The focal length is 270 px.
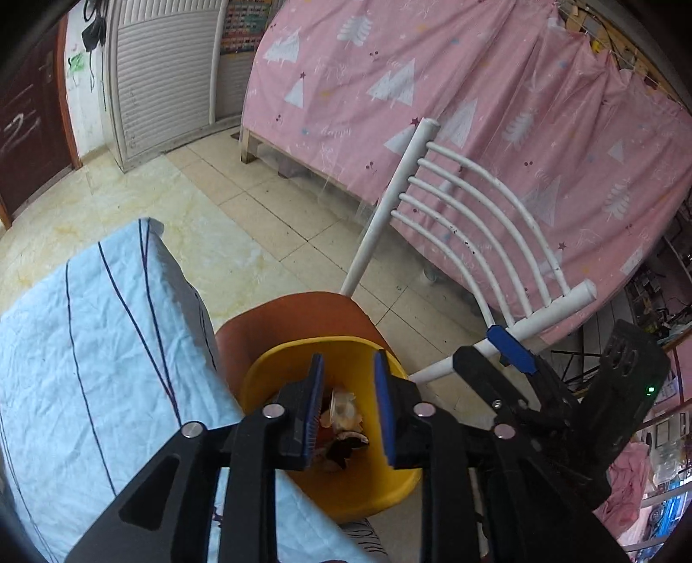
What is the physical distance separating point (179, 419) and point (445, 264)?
1.096m

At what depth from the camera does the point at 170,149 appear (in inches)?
53.44

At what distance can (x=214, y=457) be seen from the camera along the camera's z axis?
6.2 centimetres

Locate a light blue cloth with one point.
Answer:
(86, 347)

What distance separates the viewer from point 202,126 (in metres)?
1.454

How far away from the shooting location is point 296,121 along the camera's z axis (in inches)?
41.79

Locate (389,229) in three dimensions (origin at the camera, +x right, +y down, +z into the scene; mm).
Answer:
(200, -310, 1226)

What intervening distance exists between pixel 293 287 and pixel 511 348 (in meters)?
0.982

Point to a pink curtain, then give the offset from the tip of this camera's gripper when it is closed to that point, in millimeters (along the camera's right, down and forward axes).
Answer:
(431, 87), offset (319, -818, 606)

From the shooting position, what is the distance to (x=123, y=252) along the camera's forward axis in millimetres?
185

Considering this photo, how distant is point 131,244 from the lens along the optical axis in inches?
7.59

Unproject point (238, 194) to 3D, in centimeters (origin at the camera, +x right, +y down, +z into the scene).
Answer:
(-59.9, -55.6, 130.6)

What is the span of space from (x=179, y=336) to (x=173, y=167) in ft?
5.637

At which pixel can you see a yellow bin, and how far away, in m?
(346,494), 0.275 m

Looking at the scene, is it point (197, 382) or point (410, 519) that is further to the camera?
point (410, 519)

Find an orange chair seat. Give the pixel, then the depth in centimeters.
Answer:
(293, 311), 57.8 centimeters

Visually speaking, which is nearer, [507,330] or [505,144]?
[507,330]

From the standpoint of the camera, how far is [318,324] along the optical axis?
577 millimetres

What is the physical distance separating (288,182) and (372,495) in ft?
5.102

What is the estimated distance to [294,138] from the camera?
1127 mm

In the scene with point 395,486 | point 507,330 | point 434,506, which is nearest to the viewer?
point 434,506
